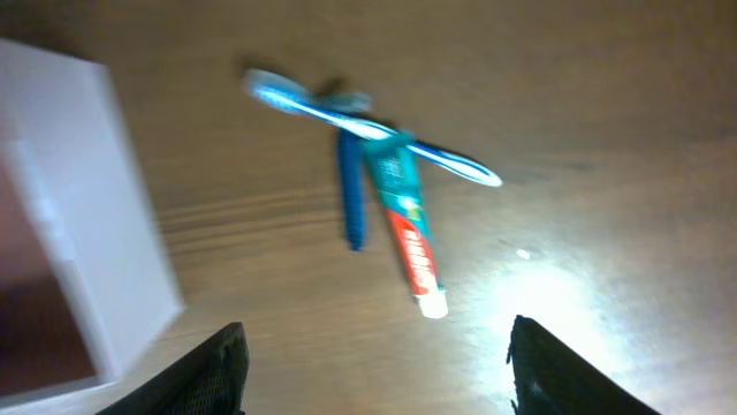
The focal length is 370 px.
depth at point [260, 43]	26.3cm.
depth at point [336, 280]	30.1cm.
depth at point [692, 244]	31.0cm.
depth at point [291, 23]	26.1cm.
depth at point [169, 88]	26.6cm.
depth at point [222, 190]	28.2cm.
